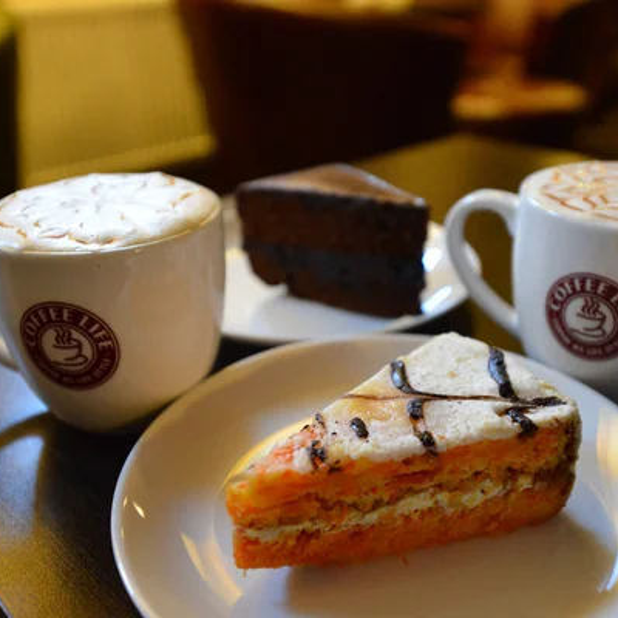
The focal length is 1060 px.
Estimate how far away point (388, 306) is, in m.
0.511
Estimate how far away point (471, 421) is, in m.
0.359
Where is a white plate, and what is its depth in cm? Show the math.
Position in the image: (312, 317)
Opposite edges: (226, 305), (464, 289)
Apparent span = √((464 − 226)² + (305 − 289)²) = 239 px
Physical span ≈ 11.6 cm
Depth = focal length × physical span / apparent span = 1060 × 11.6 / 239 = 51.4 cm
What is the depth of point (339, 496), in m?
0.357
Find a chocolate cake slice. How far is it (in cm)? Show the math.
Position in the image: (337, 238)
Opposite edges: (238, 203), (424, 269)
Apparent span = √((424 − 238)² + (269 − 203)²) = 197 px
Physical span ≈ 9.9 cm
Depth = focal length × physical span / apparent span = 1060 × 9.9 / 197 = 53.3 cm
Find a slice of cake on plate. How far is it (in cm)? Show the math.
Position in the image: (411, 461)
Opposite edges: (235, 522), (575, 405)
Apparent span = √((575 − 235)² + (522 − 405)²) = 360 px
Physical span ≈ 12.3 cm
Depth = focal length × physical span / apparent span = 1060 × 12.3 / 360 = 36.2 cm
